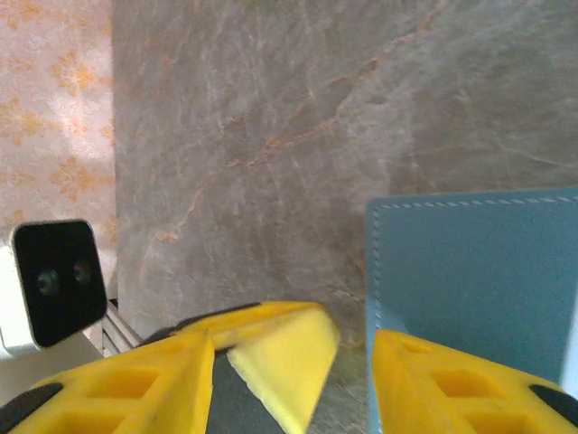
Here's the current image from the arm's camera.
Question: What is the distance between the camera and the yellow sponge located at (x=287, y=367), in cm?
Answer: roughly 11.1 centimetres

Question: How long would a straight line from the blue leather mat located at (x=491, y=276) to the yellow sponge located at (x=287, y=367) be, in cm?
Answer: roughly 6.6 centimetres

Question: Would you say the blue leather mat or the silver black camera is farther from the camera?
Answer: the silver black camera

